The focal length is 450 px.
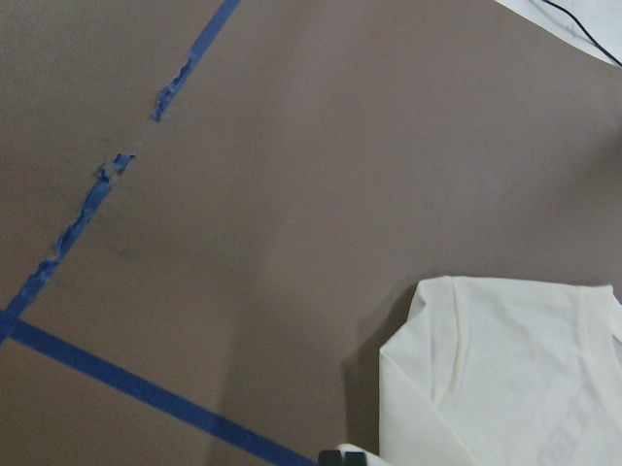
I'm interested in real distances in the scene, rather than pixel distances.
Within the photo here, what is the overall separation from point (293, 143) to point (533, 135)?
19.8 cm

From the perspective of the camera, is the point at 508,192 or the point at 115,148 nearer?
the point at 115,148

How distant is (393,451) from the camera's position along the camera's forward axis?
0.24 m

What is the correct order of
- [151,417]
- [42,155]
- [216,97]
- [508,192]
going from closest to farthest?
[151,417]
[42,155]
[216,97]
[508,192]

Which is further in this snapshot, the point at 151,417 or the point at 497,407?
the point at 497,407

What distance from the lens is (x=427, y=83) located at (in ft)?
1.16

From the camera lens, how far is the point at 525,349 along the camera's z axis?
0.993ft

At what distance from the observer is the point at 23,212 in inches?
10.09

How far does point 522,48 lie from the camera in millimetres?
390

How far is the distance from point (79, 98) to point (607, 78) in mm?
433

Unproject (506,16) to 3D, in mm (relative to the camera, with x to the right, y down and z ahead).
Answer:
(172, -193, 397)

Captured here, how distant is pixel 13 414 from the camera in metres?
0.23

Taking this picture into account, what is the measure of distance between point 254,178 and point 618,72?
35.5cm

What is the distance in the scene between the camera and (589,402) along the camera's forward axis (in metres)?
0.30

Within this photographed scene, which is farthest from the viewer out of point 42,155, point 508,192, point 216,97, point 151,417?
point 508,192

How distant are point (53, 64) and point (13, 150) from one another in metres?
0.06

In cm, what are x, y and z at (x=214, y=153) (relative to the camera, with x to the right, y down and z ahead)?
(-6.3, -5.3, 29.5)

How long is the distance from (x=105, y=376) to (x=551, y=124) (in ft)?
1.22

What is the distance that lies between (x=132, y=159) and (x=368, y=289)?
16.9 cm

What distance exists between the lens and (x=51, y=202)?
10.29 inches

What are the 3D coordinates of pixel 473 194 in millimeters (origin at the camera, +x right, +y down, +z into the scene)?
(119, -30, 332)

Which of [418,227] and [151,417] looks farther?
[418,227]

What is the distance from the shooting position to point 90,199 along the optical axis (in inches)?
10.53
